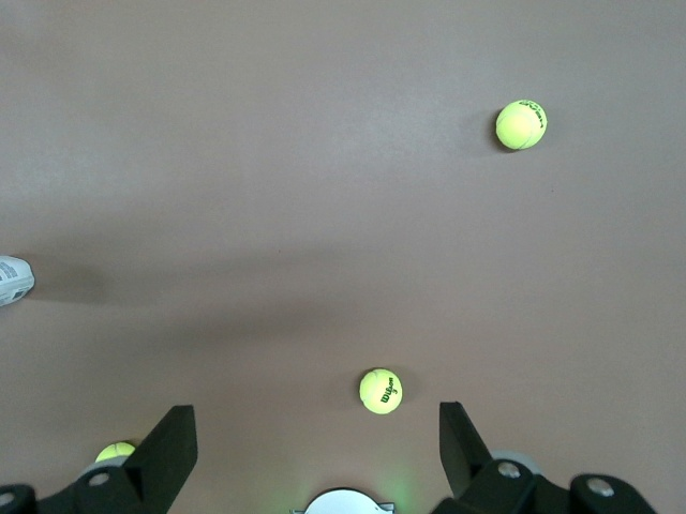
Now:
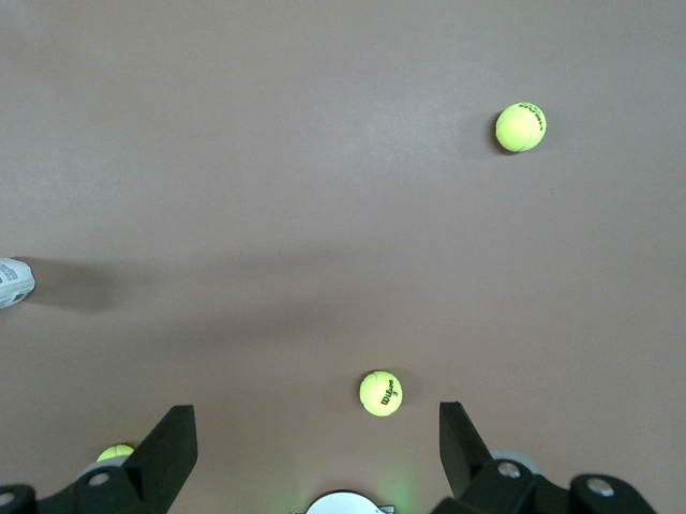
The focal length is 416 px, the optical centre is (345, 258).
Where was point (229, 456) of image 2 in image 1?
[229, 454]
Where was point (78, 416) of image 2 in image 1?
[78, 413]
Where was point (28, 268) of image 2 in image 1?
[27, 266]
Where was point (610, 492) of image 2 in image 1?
on the gripper
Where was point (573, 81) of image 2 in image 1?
[574, 79]
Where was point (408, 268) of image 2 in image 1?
[408, 266]
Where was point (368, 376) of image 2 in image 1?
[368, 374]
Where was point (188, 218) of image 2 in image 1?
[187, 216]
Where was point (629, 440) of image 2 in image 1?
[629, 438]
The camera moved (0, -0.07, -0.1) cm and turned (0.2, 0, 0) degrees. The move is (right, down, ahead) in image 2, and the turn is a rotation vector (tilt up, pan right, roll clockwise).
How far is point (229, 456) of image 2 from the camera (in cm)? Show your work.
In image 1: (229, 454)
Lens distortion: small
Without the rotation = (229, 454) rotated by (-0.2, 0, 0) degrees = (229, 456)
Disparity in x = 229 - 229 = 0 px, too small to triangulate
Depth by eye: about 72.2 cm
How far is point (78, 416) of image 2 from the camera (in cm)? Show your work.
In image 1: (78, 413)
Lens distortion: small
Without the rotation = (78, 413) rotated by (-0.2, 0, 0) degrees = (78, 415)
Disparity in y = 415 - 416 = -1 px, too small to triangulate
Depth by eye: about 70.8 cm
